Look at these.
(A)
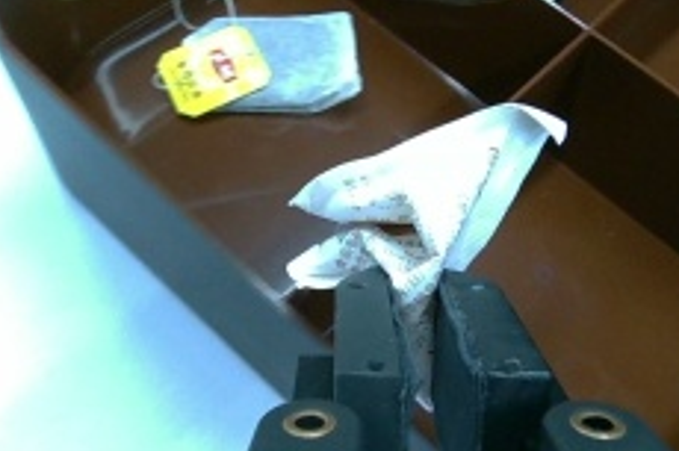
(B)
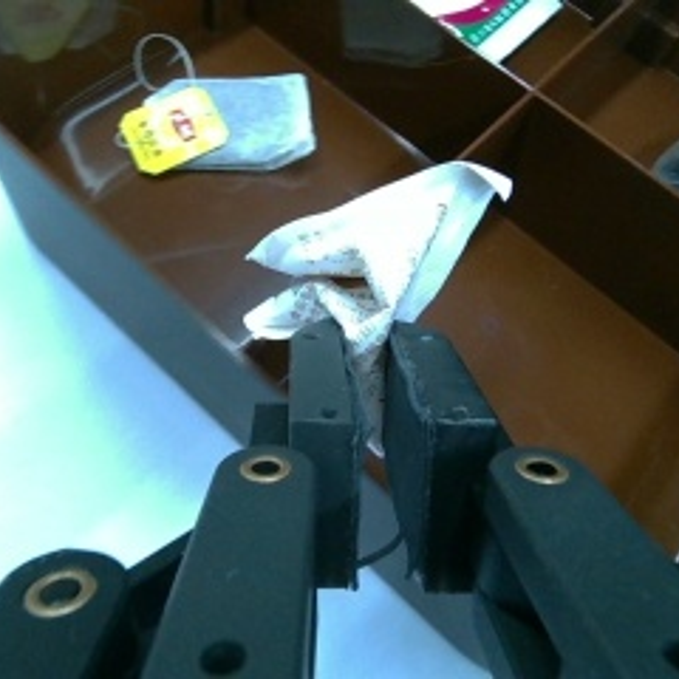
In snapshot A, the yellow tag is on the left.
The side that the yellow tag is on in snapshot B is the left.
